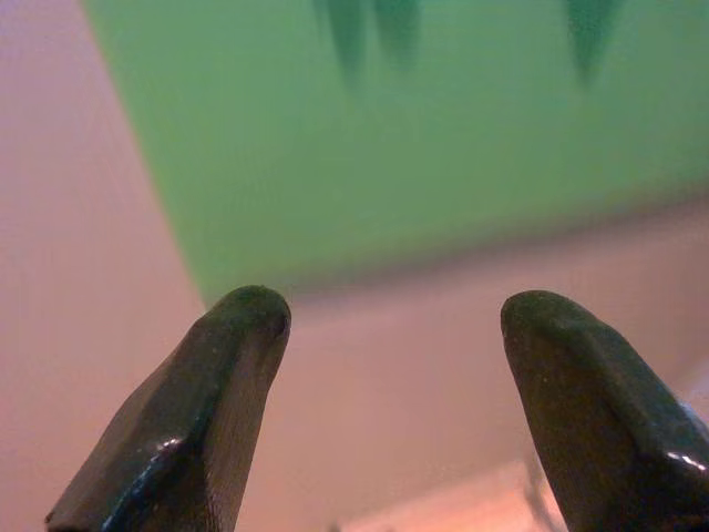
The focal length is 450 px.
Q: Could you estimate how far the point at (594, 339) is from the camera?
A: 7.1 cm.
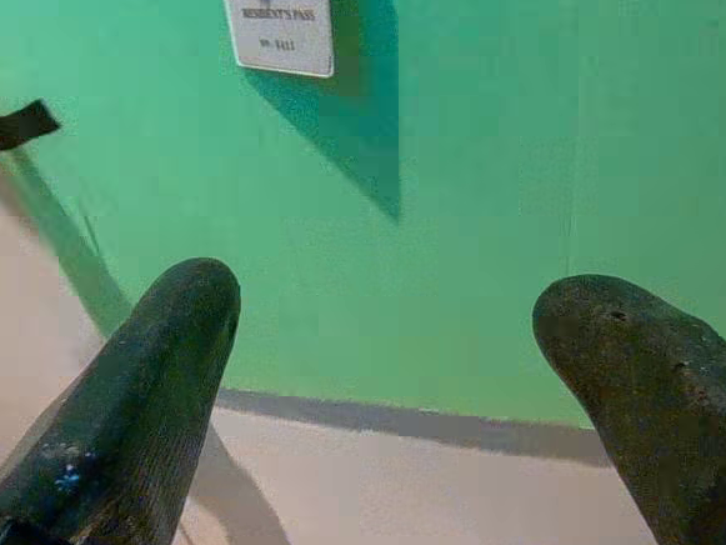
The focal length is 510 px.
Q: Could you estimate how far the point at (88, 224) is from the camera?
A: 24.3 cm.
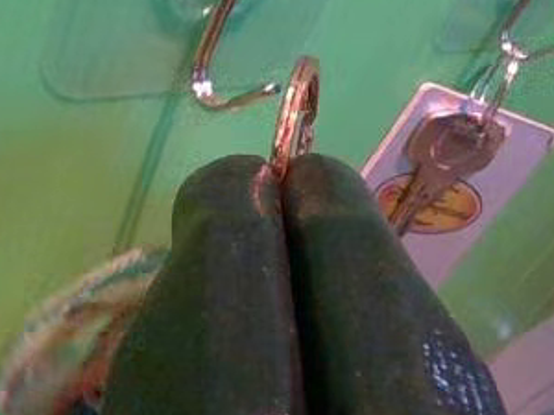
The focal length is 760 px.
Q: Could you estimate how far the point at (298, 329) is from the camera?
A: 7.1 cm.
